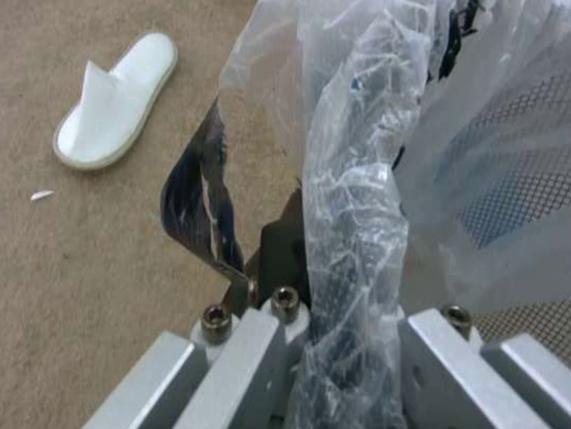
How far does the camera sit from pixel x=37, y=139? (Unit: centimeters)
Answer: Estimated at 51.6 cm.
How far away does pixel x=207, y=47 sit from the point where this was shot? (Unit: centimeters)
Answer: That's 68.3 cm.
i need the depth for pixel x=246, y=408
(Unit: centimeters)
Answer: It's about 7.5 cm away.
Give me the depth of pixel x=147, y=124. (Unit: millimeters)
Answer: That's 568 mm.
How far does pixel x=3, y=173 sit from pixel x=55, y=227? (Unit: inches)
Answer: 4.2 in
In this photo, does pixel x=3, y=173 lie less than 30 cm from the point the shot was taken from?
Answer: no
